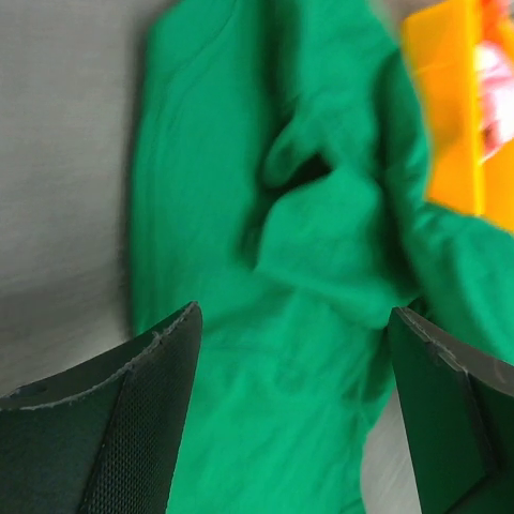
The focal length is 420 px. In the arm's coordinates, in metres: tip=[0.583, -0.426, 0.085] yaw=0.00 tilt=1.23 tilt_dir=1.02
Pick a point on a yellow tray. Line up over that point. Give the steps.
Yellow tray: at (440, 36)
Going straight down, the gripper lands at: (197, 306)
Offset right in the picture ≈ 0.209 m
Offset up in the picture ≈ 0.209 m
Picture right, in the arm's axes = (cos(yaw), sin(yaw)) = (cos(0.00), sin(0.00)) = (1.000, 0.000)
Picture up, in the arm's axes = (-sin(yaw), cos(yaw)) = (0.000, 1.000)
Move = offset right * picture right + offset up * picture up = 0.209 * (1.000, 0.000) + 0.209 * (0.000, 1.000) = (0.209, 0.209) m
New position = tip + move = (0.583, -0.426) + (0.209, 0.209) = (0.792, -0.217) m
Distance to move = sqrt(0.209^2 + 0.209^2) = 0.296 m
Lined up before the move (within 0.02 m)? 0.296 >= 0.02, so no
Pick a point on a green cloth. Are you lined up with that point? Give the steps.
Green cloth: at (281, 213)
Going straight down, the gripper lands at: (197, 306)
Offset right in the picture ≈ 0.047 m
Offset up in the picture ≈ 0.045 m
Picture right, in the arm's axes = (cos(yaw), sin(yaw)) = (cos(0.00), sin(0.00)) = (1.000, 0.000)
Picture up, in the arm's axes = (-sin(yaw), cos(yaw)) = (0.000, 1.000)
Move = offset right * picture right + offset up * picture up = 0.047 * (1.000, 0.000) + 0.045 * (0.000, 1.000) = (0.047, 0.045) m
New position = tip + move = (0.583, -0.426) + (0.047, 0.045) = (0.630, -0.381) m
Distance to move = sqrt(0.047^2 + 0.045^2) = 0.065 m
Lined up (within 0.02 m)? 0.065 >= 0.02, so no
